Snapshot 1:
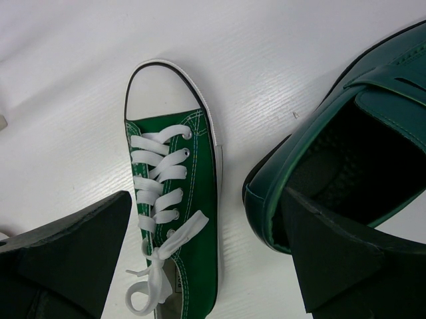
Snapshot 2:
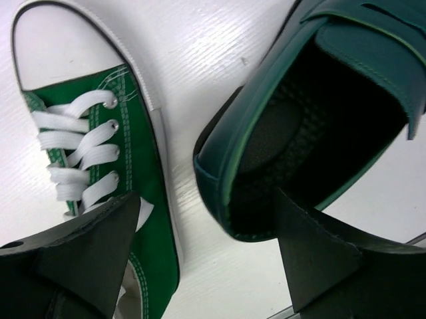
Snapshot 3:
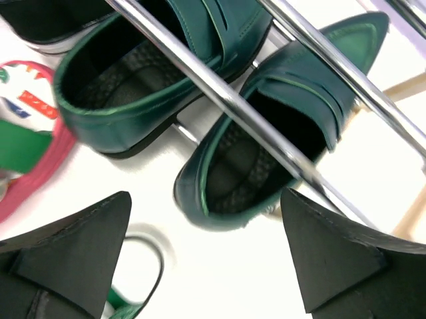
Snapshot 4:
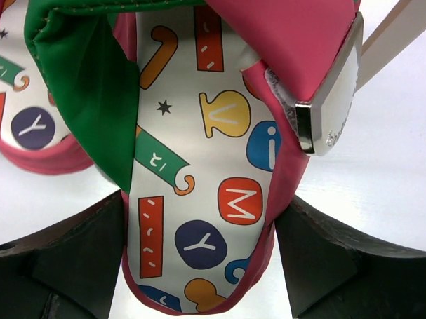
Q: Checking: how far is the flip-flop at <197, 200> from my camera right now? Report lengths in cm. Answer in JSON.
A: {"estimate_cm": 12}
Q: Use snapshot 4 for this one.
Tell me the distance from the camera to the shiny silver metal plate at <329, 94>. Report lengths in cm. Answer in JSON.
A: {"estimate_cm": 8}
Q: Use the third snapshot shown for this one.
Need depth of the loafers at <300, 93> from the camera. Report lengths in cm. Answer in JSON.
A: {"estimate_cm": 20}
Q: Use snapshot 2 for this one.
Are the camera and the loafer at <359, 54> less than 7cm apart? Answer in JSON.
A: {"estimate": false}
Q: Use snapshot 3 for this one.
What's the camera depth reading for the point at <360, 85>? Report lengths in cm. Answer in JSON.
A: {"estimate_cm": 13}
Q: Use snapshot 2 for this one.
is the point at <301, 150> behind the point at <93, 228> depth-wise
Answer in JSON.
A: {"estimate": true}
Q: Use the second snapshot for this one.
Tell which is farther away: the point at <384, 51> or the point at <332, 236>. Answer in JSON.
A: {"estimate": "point at <384, 51>"}
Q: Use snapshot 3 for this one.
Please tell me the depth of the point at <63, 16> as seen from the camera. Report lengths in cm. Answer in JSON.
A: {"estimate_cm": 23}
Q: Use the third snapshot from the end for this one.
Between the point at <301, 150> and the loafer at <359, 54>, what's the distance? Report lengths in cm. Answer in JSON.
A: {"estimate_cm": 8}
